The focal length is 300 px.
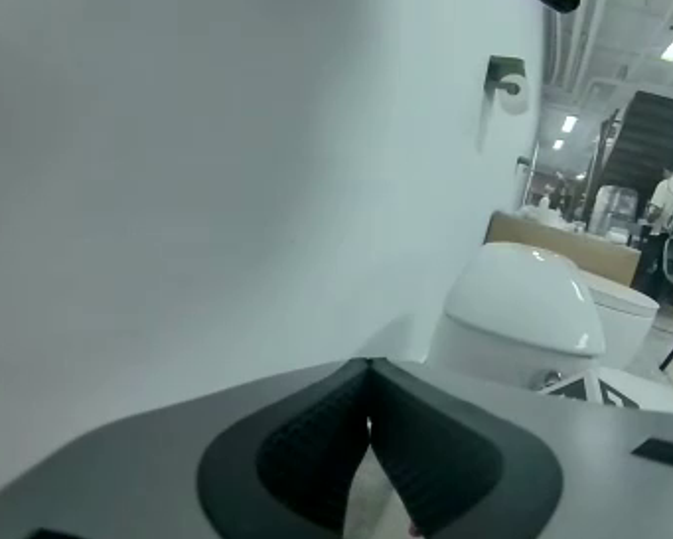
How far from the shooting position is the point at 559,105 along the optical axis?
137.40 inches

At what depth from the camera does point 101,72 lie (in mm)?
111

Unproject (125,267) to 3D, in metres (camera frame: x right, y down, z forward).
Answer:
(-0.131, 0.003, 0.168)

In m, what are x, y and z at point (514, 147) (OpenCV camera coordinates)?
(1.110, -0.735, 1.564)

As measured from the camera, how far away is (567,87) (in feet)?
9.440

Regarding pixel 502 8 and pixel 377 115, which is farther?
pixel 502 8

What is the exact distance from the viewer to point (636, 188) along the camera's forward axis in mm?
3055

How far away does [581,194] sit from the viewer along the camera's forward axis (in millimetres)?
3805

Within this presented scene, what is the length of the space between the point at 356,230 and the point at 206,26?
0.896 ft

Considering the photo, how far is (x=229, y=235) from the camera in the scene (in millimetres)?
225

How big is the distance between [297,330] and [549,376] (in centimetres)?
26.8

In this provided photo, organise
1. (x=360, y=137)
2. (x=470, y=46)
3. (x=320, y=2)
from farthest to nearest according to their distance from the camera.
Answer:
(x=470, y=46)
(x=360, y=137)
(x=320, y=2)

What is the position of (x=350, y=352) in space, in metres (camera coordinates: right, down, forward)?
(0.021, 0.136, 0.491)

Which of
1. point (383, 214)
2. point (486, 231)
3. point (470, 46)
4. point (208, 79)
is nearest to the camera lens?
point (208, 79)

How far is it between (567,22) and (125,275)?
139.18 inches

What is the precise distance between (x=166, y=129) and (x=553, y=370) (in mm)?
372

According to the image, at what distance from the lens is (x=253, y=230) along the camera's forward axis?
0.242 metres

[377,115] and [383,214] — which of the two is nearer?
[377,115]

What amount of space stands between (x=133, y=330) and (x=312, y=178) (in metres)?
0.194

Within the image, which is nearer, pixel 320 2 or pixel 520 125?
pixel 320 2

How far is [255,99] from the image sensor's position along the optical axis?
0.191m

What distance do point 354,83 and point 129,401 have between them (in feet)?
1.125

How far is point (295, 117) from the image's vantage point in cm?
22.6
